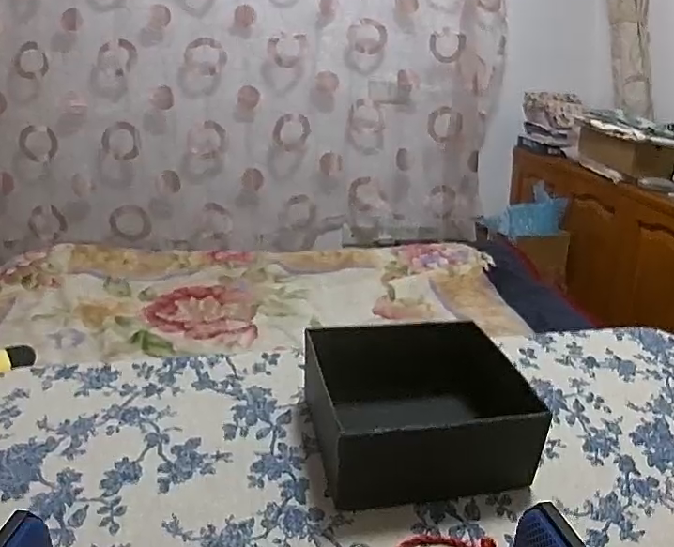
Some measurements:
| camera distance the point at column 172, row 205 minus the point at column 300, row 543 (meters) | 1.89 |
| distance from camera to the point at column 382, row 36 (meters) | 2.14 |
| the point at column 300, row 543 → the point at column 382, row 36 length (meters) | 2.15 |
| depth of the point at column 397, row 66 (meters) | 2.18 |
| the point at column 164, row 334 depth estimate (meters) | 1.12 |
| the point at column 321, row 209 depth estimate (meters) | 2.32 |
